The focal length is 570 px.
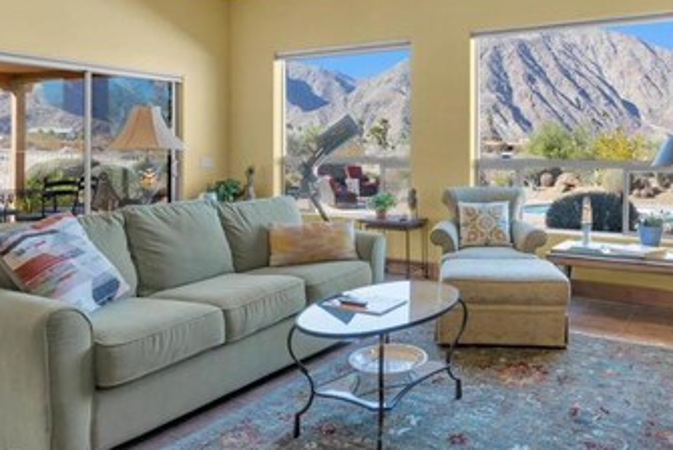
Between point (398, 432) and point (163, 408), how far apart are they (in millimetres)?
1015

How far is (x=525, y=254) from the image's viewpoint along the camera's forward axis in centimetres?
401

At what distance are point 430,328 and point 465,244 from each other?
2.55ft

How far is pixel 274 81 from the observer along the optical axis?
21.3ft

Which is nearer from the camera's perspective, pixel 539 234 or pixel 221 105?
pixel 539 234

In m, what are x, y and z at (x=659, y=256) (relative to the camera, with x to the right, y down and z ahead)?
(2.29, 0.23, 3.78)

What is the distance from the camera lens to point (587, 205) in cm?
426

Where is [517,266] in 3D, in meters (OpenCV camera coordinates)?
(1.17, 0.26, 3.58)

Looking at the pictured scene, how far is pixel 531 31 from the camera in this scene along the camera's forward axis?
473 centimetres

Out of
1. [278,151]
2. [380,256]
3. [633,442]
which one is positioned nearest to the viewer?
[633,442]

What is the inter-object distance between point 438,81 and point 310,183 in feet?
6.41

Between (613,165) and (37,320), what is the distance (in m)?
4.12

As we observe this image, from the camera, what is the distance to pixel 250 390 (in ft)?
10.2

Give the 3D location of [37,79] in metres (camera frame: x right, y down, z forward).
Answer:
(-2.58, -1.31, 5.45)

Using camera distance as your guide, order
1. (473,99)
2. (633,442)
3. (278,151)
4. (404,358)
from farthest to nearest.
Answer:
(278,151) > (473,99) > (404,358) > (633,442)

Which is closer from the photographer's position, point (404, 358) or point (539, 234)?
point (404, 358)

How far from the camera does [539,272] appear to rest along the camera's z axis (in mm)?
3421

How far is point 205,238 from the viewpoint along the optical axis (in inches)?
142

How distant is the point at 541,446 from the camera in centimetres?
234

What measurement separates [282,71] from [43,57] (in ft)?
7.48

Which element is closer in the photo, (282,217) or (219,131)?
(282,217)

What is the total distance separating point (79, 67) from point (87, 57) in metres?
0.12

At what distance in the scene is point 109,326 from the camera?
2531 millimetres
